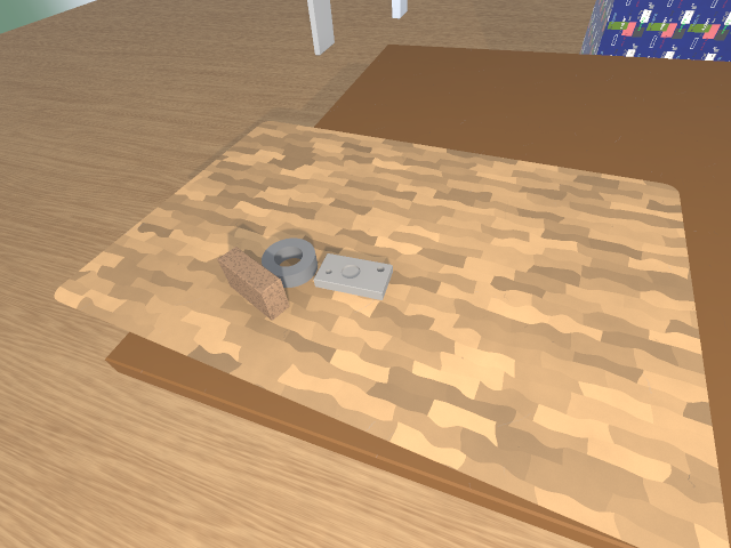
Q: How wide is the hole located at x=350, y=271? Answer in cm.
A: about 2.1 centimetres
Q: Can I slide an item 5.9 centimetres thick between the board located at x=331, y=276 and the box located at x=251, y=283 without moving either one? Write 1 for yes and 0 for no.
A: 0
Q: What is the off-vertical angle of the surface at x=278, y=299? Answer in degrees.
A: about 0°
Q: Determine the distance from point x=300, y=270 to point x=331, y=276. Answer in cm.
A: about 3.4 centimetres
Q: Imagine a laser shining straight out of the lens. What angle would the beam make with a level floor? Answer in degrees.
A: about 47°
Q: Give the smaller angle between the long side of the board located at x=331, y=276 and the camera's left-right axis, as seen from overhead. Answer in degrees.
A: about 18°
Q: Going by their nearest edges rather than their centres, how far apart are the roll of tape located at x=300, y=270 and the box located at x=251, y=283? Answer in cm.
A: about 0.9 centimetres
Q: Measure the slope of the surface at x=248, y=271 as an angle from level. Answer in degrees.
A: about 0°
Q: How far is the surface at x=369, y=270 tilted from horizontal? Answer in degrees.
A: about 0°
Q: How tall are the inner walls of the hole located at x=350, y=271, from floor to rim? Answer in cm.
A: about 0.3 centimetres
